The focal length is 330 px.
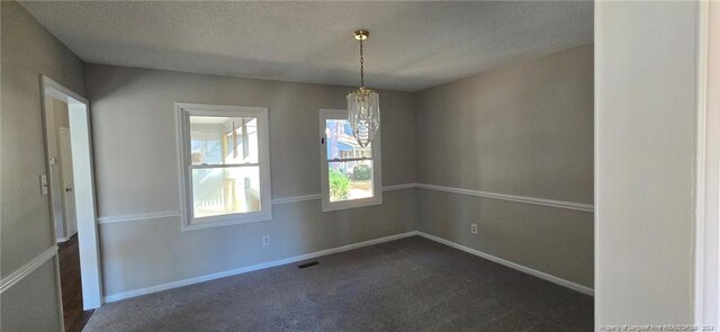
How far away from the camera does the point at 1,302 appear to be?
63.4 inches

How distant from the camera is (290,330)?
257 cm

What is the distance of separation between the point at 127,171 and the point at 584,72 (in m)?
4.27

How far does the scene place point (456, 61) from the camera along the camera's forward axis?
3.25 meters

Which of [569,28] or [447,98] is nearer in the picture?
[569,28]

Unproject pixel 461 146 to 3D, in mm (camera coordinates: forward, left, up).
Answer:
(4195, -1302, 245)

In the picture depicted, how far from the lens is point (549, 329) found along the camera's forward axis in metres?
2.47

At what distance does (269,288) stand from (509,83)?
10.8 feet

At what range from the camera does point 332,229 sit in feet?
14.2

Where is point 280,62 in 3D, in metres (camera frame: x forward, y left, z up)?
(3.14, 0.76, 0.99)

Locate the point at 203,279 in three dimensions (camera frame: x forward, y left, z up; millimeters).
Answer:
(3518, 1683, -1218)

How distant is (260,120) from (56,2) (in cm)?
205

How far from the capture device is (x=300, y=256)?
410cm

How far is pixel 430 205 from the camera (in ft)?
15.8

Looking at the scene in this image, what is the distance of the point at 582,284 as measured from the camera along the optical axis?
3.03 m

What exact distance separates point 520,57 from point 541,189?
1.33m

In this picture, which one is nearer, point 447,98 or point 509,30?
point 509,30

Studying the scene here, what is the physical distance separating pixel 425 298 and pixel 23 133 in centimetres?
311

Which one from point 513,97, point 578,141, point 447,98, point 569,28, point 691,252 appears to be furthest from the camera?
point 447,98

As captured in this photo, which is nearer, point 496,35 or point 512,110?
point 496,35

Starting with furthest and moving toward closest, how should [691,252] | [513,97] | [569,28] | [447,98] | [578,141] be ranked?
[447,98] → [513,97] → [578,141] → [569,28] → [691,252]

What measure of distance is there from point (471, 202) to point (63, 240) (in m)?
6.16

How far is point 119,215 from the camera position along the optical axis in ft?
10.3
